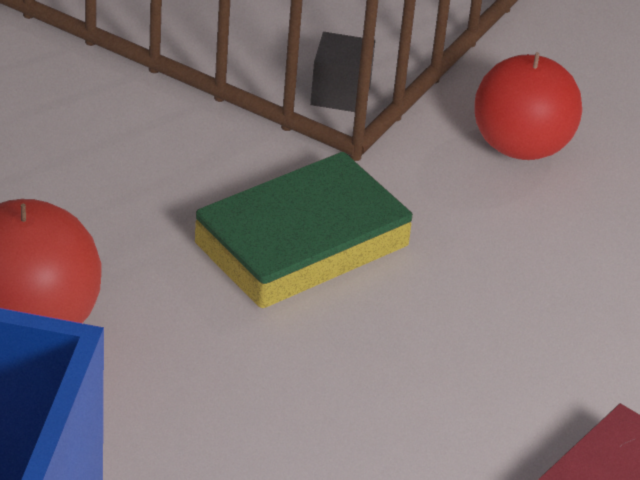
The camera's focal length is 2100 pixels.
Q1. Tell me how far into the scene the sponge near column 302, row 229 sits, measured from the camera. I need it in mm.
A1. approximately 1186mm

Q2. Between the spot at pixel column 99, row 274 and the cube near column 337, row 71, how much farther out is the latter? I need it in mm.
A2. approximately 179mm

Q3. From where the camera sits, does the spot at pixel column 79, row 300 lie nearer than the spot at pixel column 91, row 430? True or false?
A3. false

